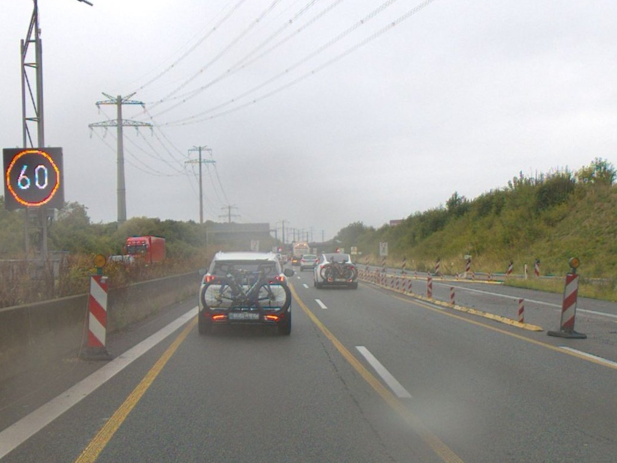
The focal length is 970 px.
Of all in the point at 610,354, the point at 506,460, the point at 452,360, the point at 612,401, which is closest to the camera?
the point at 506,460

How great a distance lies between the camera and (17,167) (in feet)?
60.1

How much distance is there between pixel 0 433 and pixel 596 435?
516cm

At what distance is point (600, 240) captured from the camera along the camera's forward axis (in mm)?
67111

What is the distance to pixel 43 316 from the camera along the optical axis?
13648 millimetres

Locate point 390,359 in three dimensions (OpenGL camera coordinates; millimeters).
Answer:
(1218, -1806, -14435)

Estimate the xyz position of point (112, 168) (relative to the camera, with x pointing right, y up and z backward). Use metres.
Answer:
(-2.94, 0.91, -14.42)

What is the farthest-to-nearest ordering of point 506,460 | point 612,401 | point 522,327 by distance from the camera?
point 522,327 → point 612,401 → point 506,460

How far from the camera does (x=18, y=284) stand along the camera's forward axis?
51.9 ft

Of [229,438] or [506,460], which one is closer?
[506,460]

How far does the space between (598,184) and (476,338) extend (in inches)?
2612

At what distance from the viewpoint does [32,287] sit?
16.8 metres

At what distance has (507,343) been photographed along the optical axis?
17637mm

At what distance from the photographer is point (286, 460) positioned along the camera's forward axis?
7318 millimetres

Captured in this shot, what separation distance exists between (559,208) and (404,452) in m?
72.1

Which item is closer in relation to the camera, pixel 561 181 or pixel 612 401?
pixel 612 401

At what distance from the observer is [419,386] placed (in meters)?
11.5

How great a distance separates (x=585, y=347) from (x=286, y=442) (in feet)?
32.4

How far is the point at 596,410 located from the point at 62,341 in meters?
8.02

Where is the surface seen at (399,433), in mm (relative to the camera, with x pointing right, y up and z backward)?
(799, -1694, -8535)

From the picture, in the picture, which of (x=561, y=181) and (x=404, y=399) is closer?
(x=404, y=399)

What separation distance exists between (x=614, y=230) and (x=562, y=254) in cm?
376

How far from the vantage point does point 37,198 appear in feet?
60.4
